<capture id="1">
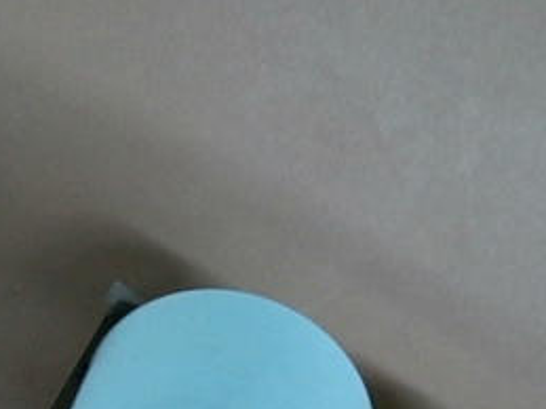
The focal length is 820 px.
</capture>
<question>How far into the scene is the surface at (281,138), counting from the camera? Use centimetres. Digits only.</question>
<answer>28.4</answer>
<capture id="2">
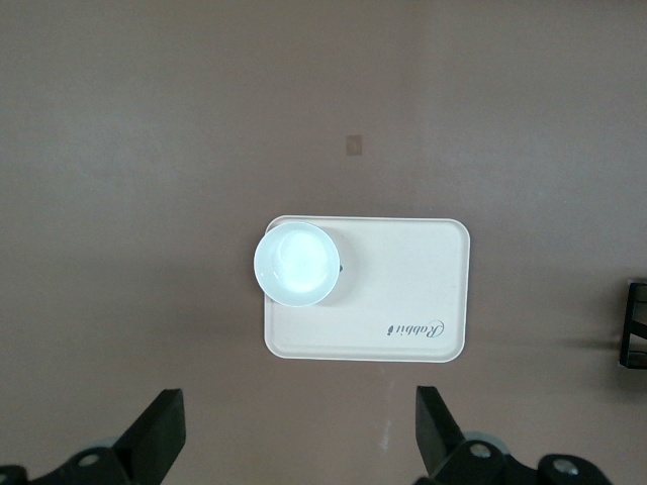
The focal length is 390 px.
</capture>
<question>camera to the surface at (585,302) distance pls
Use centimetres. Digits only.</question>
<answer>59.2</answer>
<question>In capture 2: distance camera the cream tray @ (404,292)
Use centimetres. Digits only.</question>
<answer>59.8</answer>
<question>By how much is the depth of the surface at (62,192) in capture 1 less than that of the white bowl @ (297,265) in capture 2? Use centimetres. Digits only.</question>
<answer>30.4</answer>
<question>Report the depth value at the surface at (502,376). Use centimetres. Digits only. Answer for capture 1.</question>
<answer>29.8</answer>
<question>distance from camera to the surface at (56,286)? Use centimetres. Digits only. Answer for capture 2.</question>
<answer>61.5</answer>
